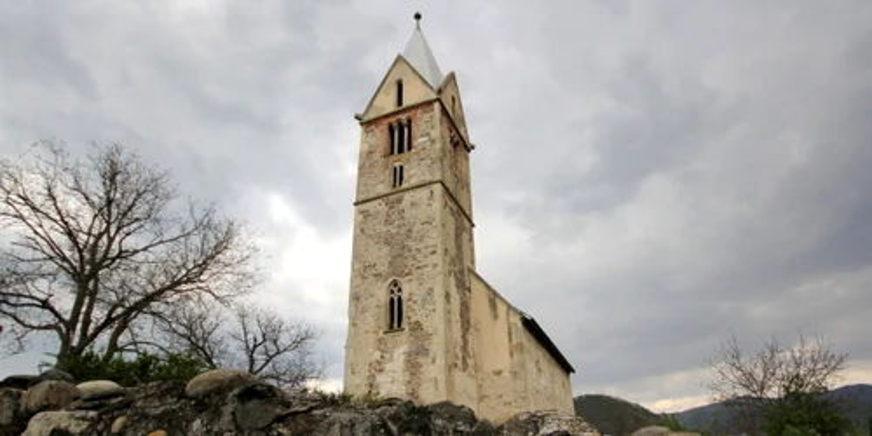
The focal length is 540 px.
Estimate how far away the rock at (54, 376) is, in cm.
524.0
